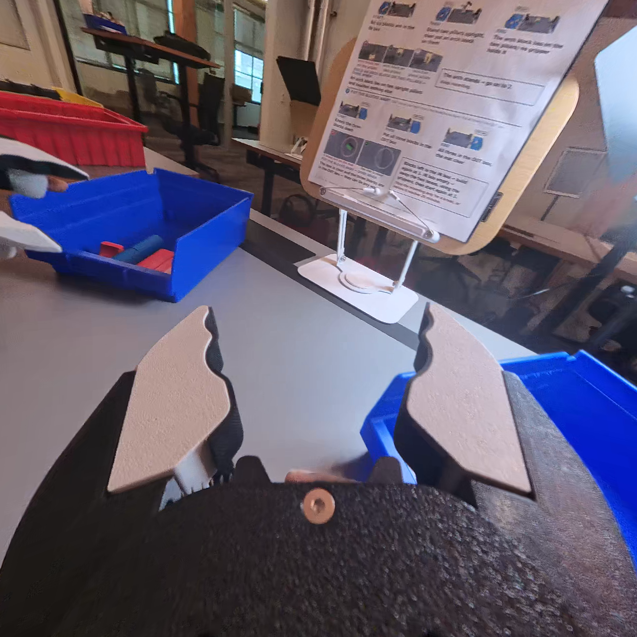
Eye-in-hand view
[request] What's the 3D distance pixel <308, 17> to pixel <223, 177>? Tell me briefly.
[reply] Close to 285 cm.
[request] Tell me how far into the scene pixel <384, 258> sits, measured from the camera. Tell me briefly.
[reply] Estimated at 249 cm.
[request] Work out how far pixel <308, 17> is from the camera's viewpoint. Tell me briefly.
[reply] Somewhere near 407 cm.
[request] How far from pixel <36, 239> is pixel <163, 223>? Tell me briefly.
[reply] Roughly 38 cm in a straight line.
[request] Looking at this photo, what's the depth of pixel <36, 239>? Tell me briefly.
[reply] Estimated at 24 cm.
